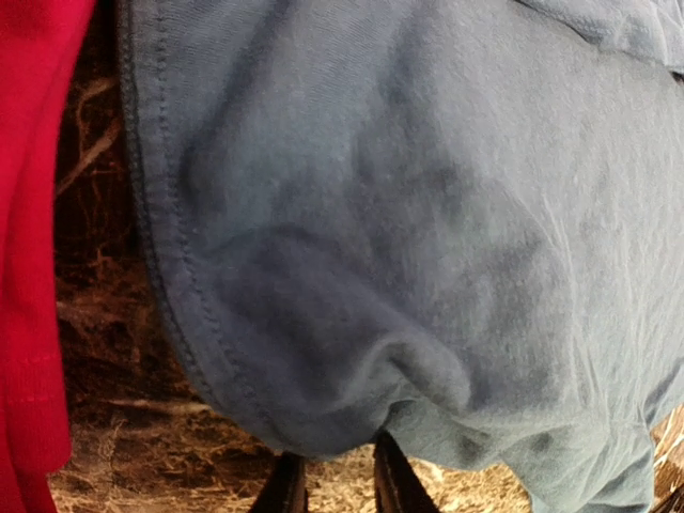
How far away does the surface at column 140, row 342 sit from the point where this was shot (centimetres)? Return JSON.
Answer: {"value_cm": 7.8}
Which one is closer up, the surface at column 189, row 251 or the surface at column 600, row 205? Return JSON.
Answer: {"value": "surface at column 189, row 251"}
Between the surface at column 189, row 251 and the surface at column 457, row 438, what's the distance (centimetres)? Return JSON.
Answer: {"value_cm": 10.4}
The surface at column 600, row 205 to the surface at column 280, row 482, how far (centimetres)? Return JSON.
Answer: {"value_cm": 14.2}
Quick one: depth of the surface at column 239, row 154 (centimetres)? Return JSON.
Answer: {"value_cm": 7.9}
Looking at this photo, would you say the surface at column 457, row 438 is nearer to the camera than the surface at column 280, row 482? Return JSON.
Answer: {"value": false}
